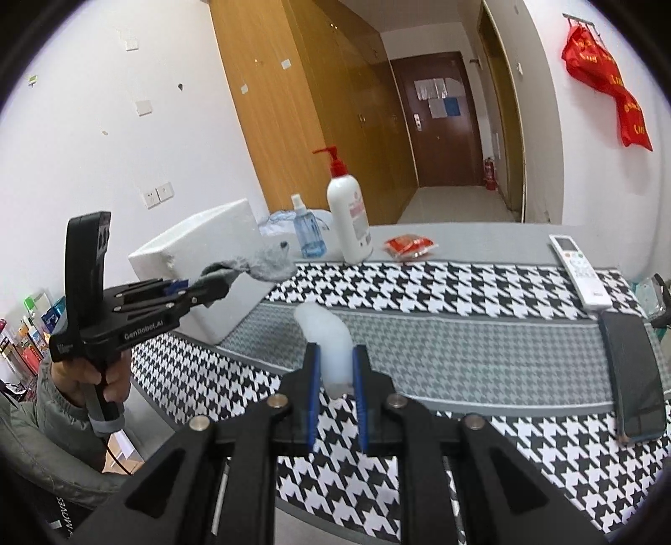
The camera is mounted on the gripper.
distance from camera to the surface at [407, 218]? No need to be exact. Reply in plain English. The camera is 2.6 meters from the surface at [407, 218].
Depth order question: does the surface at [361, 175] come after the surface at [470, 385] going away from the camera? yes
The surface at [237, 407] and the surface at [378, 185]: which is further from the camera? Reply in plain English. The surface at [378, 185] is farther.
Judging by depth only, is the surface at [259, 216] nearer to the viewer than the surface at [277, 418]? no
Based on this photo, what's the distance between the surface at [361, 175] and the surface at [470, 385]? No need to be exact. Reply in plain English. They're about 1.8 meters apart.
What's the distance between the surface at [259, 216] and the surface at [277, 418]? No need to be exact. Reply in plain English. About 1.8 meters, straight-line.
